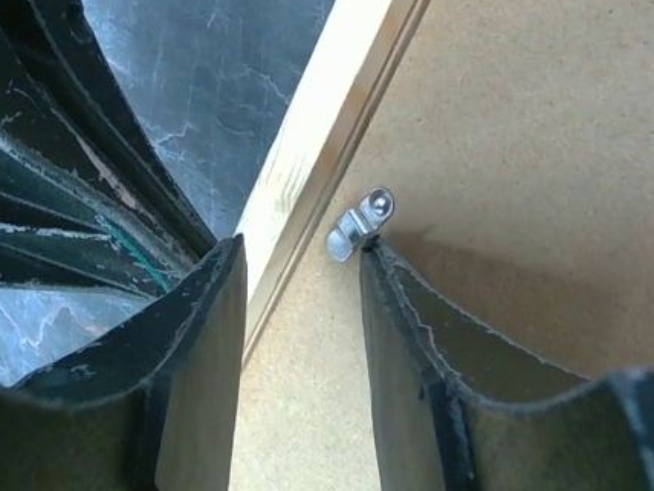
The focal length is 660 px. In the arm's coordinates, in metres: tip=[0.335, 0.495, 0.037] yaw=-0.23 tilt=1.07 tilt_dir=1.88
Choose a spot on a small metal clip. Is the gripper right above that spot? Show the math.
Small metal clip: at (362, 221)
Where the gripper would land: (343, 244)
Gap right in the picture: about 0.007 m
Gap up in the picture: about 0.006 m
Picture right, in the arm's axes = (cos(yaw), sin(yaw)) = (cos(-0.23), sin(-0.23)) = (0.974, -0.228)
Picture up, in the arm's axes = (-sin(yaw), cos(yaw)) = (0.228, 0.974)
Move = gap right * picture right + gap up * picture up = 0.007 * (0.974, -0.228) + 0.006 * (0.228, 0.974) = (0.008, 0.004) m
Goal = tip + move = (0.335, 0.495) + (0.008, 0.004) = (0.343, 0.499) m
Distance to move = sqrt(0.008^2 + 0.004^2) = 0.009 m
Lined up (within 0.02 m)? 0.009 < 0.02, so yes
